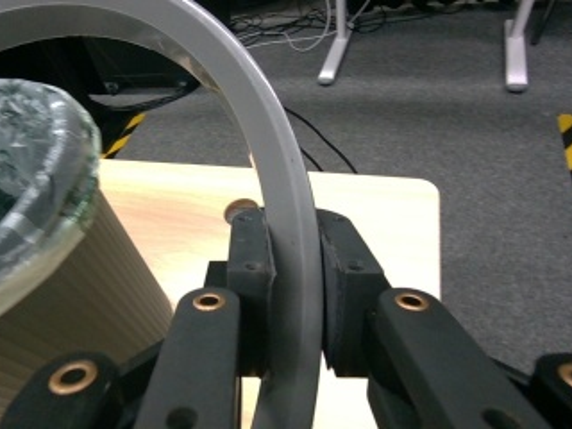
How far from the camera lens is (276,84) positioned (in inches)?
71.85

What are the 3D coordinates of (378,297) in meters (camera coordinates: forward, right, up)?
(0.078, 0.018, -0.016)

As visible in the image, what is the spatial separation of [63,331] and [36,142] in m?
0.155

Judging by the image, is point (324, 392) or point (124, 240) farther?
point (324, 392)

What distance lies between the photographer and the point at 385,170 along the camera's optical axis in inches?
55.16

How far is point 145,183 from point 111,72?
146.0 cm

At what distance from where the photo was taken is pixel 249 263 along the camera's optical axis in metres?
0.080

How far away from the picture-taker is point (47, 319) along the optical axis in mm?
243

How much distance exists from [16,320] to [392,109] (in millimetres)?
1573

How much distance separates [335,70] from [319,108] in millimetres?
241

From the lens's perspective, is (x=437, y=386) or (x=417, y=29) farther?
(x=417, y=29)

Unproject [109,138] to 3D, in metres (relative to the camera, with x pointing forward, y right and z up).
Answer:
(1.727, -0.814, 0.351)

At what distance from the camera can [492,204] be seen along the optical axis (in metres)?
1.257

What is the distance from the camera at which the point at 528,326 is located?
3.354ft

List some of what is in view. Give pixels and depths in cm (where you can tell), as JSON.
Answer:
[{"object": "ring", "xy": [283, 233]}, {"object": "bin", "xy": [11, 295], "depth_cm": 19.5}]

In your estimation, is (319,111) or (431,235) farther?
(319,111)

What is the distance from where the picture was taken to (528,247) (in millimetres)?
1153

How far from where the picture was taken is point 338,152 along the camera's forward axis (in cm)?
148.4
